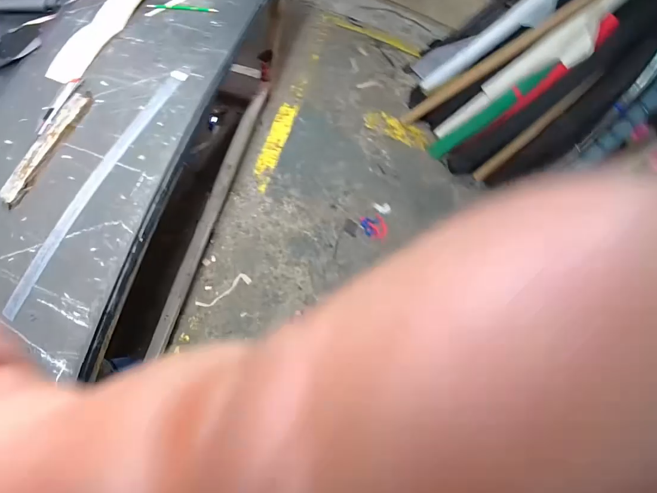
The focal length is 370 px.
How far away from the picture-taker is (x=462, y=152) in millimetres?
1764

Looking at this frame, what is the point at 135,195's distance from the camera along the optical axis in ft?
1.840

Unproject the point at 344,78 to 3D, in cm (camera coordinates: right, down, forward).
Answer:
(12.0, -87.5, 180.7)

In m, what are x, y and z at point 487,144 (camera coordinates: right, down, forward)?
(0.813, -0.472, 1.658)

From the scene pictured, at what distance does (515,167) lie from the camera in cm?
163.2

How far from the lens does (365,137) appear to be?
172.9 cm

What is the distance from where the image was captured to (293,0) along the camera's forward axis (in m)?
1.837

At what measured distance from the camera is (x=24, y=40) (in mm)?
566

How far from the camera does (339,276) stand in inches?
60.70

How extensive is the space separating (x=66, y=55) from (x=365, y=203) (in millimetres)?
1344

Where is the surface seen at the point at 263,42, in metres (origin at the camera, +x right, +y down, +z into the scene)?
(-0.233, -0.843, 1.339)

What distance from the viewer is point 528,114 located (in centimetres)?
149.7

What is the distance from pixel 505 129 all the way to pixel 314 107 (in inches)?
37.94

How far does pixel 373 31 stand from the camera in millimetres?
1863
